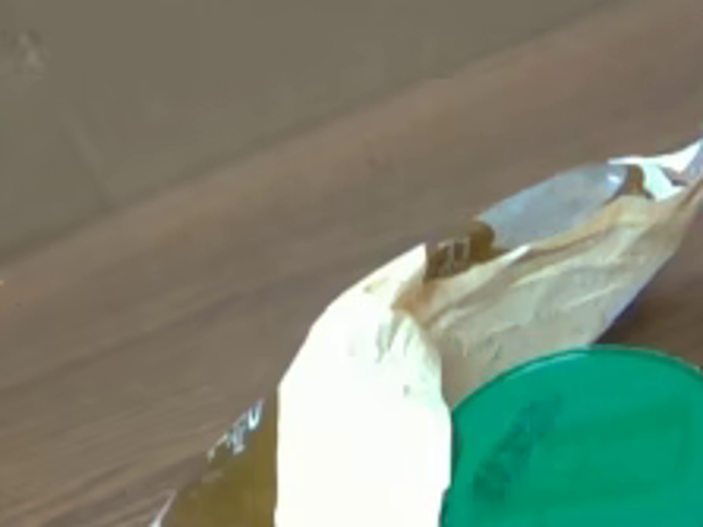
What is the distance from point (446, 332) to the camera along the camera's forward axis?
28.1cm

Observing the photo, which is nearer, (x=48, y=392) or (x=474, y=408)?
(x=474, y=408)

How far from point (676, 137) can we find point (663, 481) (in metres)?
0.285

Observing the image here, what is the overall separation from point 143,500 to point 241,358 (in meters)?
0.083

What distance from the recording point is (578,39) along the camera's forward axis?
0.583m

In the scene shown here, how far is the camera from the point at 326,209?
1.747 feet

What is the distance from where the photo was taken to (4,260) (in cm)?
64.1

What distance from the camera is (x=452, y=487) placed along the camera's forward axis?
0.229 metres

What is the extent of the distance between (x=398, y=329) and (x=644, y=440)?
64 millimetres

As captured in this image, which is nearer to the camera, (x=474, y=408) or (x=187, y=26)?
(x=474, y=408)

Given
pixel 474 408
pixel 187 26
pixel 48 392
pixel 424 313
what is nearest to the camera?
pixel 474 408

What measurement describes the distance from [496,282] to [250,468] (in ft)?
0.276

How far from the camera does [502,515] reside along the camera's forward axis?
0.721 feet

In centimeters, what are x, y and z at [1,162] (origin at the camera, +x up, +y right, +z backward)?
(6.5, -22.4, -62.9)

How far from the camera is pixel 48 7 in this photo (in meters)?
0.581

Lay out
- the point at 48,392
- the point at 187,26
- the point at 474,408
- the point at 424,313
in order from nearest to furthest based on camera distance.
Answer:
the point at 474,408 → the point at 424,313 → the point at 48,392 → the point at 187,26

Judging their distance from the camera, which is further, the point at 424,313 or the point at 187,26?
the point at 187,26

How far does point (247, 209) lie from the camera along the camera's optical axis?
0.567 metres

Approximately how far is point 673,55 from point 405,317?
0.320m

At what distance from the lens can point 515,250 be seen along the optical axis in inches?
11.40

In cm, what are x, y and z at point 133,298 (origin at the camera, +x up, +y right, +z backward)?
(-1.8, -11.6, -53.3)

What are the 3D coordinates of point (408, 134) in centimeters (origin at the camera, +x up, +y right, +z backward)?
(7.0, 2.8, -56.9)

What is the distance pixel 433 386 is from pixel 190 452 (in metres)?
0.188
